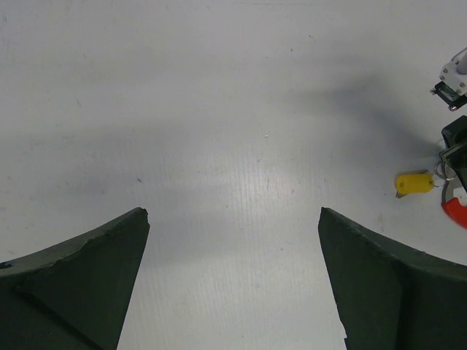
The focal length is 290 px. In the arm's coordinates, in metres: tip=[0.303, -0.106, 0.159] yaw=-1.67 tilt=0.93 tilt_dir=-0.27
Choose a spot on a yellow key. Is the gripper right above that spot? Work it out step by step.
Yellow key: at (409, 184)
Going straight down, the gripper lands at: (205, 200)
Error right in the picture ~ 0.232 m
Error up in the picture ~ 0.017 m
Picture right, in the arm's axes = (cos(yaw), sin(yaw)) = (cos(-1.67), sin(-1.67)) = (-0.099, -0.995)
Picture up, in the arm's axes = (-sin(yaw), cos(yaw)) = (0.995, -0.099)
Move = error right * picture right + error up * picture up = 0.232 * (-0.099, -0.995) + 0.017 * (0.995, -0.099) = (-0.006, -0.233) m
New position = tip + move = (0.303, -0.106) + (-0.006, -0.233) = (0.297, -0.339) m
Length of the move = sqrt((-0.006)**2 + (-0.233)**2) = 0.233 m
Lined up (within 0.02 m)? 0.233 >= 0.02, so no
